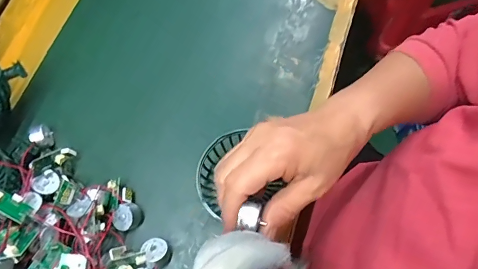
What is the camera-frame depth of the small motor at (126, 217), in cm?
33.8
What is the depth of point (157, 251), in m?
0.316
